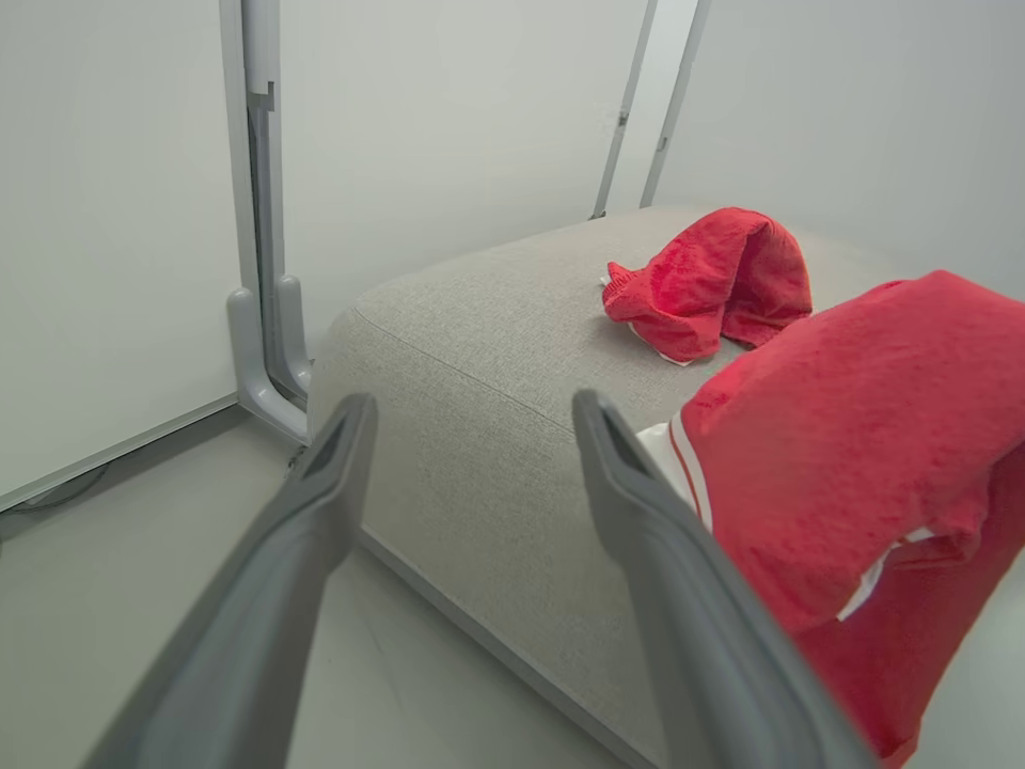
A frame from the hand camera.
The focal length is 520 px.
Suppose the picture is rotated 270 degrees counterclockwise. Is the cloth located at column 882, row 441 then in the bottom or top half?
bottom
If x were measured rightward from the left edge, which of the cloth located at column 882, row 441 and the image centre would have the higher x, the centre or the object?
the object
